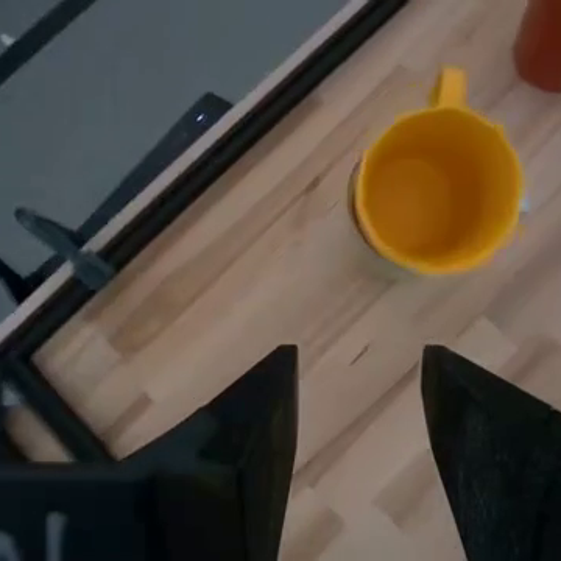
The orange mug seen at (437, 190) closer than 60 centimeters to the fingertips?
Yes
